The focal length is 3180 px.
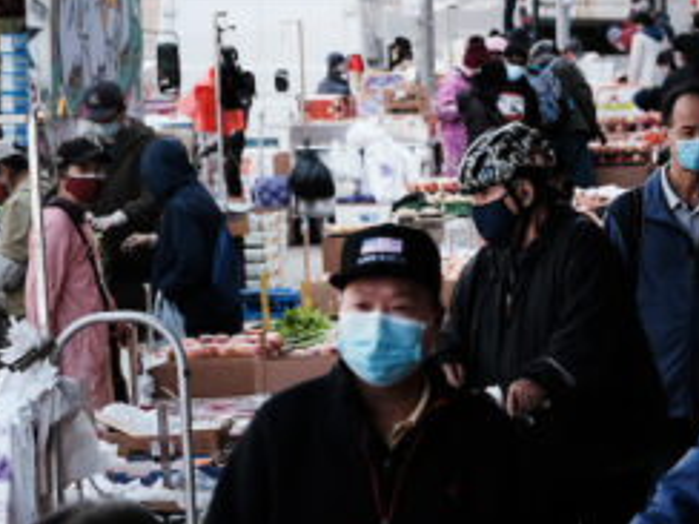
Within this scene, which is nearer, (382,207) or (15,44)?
(15,44)

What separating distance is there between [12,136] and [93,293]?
13.6ft

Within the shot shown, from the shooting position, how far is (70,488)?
10046mm

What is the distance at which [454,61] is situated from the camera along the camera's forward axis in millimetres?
38762

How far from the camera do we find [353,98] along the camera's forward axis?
84.8 feet

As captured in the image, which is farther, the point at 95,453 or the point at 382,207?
the point at 382,207

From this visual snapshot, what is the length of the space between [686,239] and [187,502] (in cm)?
173

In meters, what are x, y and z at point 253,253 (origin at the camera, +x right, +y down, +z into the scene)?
(-0.57, -0.05, 18.77)

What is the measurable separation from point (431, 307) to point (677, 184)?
3.77 m

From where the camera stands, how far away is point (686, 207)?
973cm

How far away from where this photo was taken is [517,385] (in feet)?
26.5

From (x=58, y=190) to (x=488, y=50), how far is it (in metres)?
12.3

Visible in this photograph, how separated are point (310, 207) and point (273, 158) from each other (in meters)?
1.78

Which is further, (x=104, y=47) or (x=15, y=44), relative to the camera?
(x=104, y=47)

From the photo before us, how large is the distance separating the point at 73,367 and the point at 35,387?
315 centimetres

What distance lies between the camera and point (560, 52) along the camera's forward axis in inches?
1208

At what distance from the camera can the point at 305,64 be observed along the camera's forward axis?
30.2m

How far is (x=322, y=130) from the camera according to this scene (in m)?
24.1

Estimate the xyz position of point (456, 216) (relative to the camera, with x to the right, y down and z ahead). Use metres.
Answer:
(0.62, -0.27, 18.41)

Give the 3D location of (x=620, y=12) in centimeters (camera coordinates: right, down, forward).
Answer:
(429, -394, 5042)

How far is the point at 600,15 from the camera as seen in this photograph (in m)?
50.5

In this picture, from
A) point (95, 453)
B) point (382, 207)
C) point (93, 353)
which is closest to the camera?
point (95, 453)

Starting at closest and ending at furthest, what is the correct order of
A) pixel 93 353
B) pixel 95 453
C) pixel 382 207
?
pixel 95 453 → pixel 93 353 → pixel 382 207
